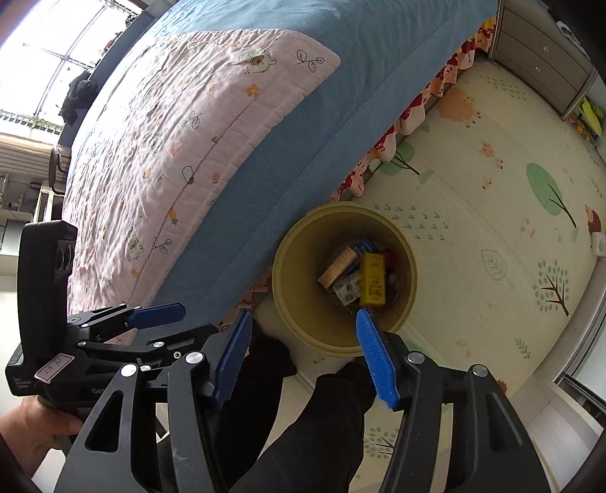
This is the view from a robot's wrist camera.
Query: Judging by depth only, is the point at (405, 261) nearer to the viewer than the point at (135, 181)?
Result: No.
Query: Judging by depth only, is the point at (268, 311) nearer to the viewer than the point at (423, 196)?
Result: No.
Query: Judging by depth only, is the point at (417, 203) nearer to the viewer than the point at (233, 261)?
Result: No.
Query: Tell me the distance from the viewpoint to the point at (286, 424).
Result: About 72.1cm.
